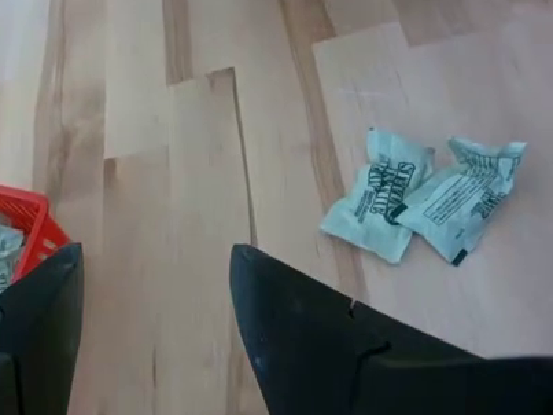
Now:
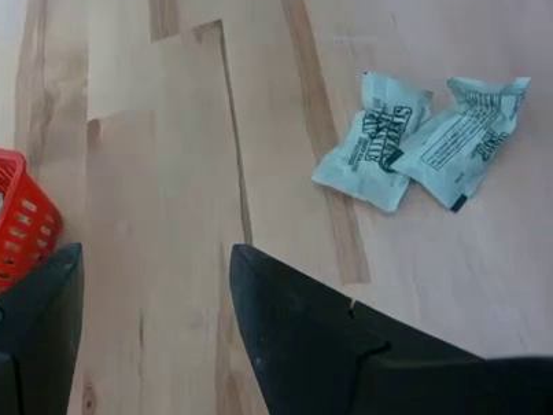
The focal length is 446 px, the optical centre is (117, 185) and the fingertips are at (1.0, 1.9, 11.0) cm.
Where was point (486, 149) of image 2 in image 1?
[485, 207]
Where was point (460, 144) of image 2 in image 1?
[460, 202]
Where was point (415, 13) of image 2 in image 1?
[419, 72]
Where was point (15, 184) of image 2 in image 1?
[39, 226]
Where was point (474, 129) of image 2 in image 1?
[473, 189]
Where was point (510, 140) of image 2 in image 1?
[508, 200]
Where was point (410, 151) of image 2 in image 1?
[414, 206]
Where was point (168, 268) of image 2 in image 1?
[180, 308]
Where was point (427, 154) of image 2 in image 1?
[430, 210]
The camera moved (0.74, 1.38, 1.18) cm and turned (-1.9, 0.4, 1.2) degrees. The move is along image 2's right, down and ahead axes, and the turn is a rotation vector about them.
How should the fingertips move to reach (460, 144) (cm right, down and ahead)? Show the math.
Match in image 1: (460, 202)
Lens distortion: small
With the camera's turn undone = (460, 202) rotated by (1.9, -0.4, -1.2) degrees = (455, 180)
Parallax in y = 180 − 144 = 36 px
Pixels from centre = 180 − 185 = -5 px
Depth = (focal length × move down − pixels from centre × move ahead) ÷ parallax = (446 × 1.38 − (-5) × 1.18) ÷ 36 = (615.48 − (-5.9)) ÷ 36 = 621.38 ÷ 36 = 17.3 cm
Right of the camera ≈ 13.5 cm
Down from the camera ≈ -1.6 cm
From the fingertips = (right, down, depth) − fingertips = (13.5, -1.6, 17.3) − (1.0, 1.9, 11.0) = (12.5, -3.5, 6.3) cm
Between the fingers? no
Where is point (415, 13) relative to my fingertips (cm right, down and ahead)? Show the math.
Match in image 1: (419, 72)
Lens distortion: small
With the camera's turn undone = (419, 72) rotated by (1.9, -0.4, -1.2) degrees = (415, 50)
Parallax in y = 50 − 13 = 37 px
Pixels from centre = 50 − 185 = -135 px
Depth = (focal length × move down − pixels from centre × move ahead) ÷ parallax = (446 × 1.38 − (-135) × 1.18) ÷ 37 = (615.48 − (-159.3)) ÷ 37 = 774.78 ÷ 37 = 20.9 cm
Right of the camera ≈ 14.1 cm
Down from the camera ≈ -8.2 cm
From the fingertips = (right, down, depth) − fingertips = (14.1, -8.2, 20.9) − (1.0, 1.9, 11.0) = (13.1, -10.1, 9.9) cm
Between the fingers? no
